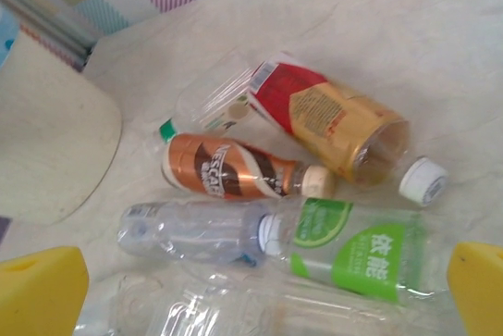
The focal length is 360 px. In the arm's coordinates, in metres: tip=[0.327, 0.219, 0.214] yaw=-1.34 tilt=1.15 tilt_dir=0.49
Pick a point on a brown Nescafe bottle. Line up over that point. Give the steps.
Brown Nescafe bottle: at (218, 167)
Where the gripper would land: (421, 334)
Gap right in the image ≈ -0.129 m
Gap up in the image ≈ 0.134 m
Image right, in the arm's axes = (cos(yaw), sin(yaw)) = (cos(-1.34), sin(-1.34)) = (0.229, -0.973)
Image up, in the arm's axes = (-sin(yaw), cos(yaw)) = (0.973, 0.229)
Move = gap right * image right + gap up * image up = -0.129 * (0.229, -0.973) + 0.134 * (0.973, 0.229) = (0.101, 0.156) m
Goal = tip + move = (0.327, 0.219) + (0.101, 0.156) = (0.428, 0.375) m
Length of the move = sqrt(0.101^2 + 0.156^2) = 0.186 m
Already lined up (within 0.02 m)? 0.186 >= 0.02, so no
